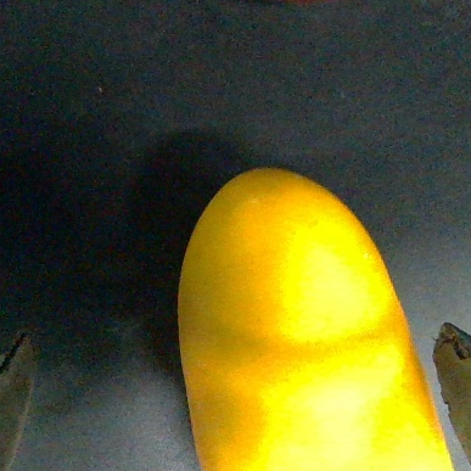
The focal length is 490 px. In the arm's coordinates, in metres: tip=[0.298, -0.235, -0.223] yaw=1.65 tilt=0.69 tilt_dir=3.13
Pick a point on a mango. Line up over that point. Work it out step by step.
Mango: pixel (307, 355)
Going straight down, the gripper lands at: (221, 335)
Error right in the picture ≈ 0.017 m
Error up in the picture ≈ -0.003 m
Picture right, in the arm's axes = (cos(yaw), sin(yaw)) = (cos(1.65), sin(1.65)) = (-0.079, 0.997)
Picture up, in the arm's axes = (-sin(yaw), cos(yaw)) = (-0.997, -0.079)
Move = error right × picture right + error up × picture up = 0.017 × (-0.079, 0.997) + (-0.003) × (-0.997, -0.079) = (0.002, 0.017) m
Goal = tip + move = (0.298, -0.235) + (0.002, 0.017) = (0.300, -0.218) m
Distance to move = √(0.002² + 0.017²) = 0.017 m
Already lined up (within 0.02 m)? 0.017 < 0.02, so yes
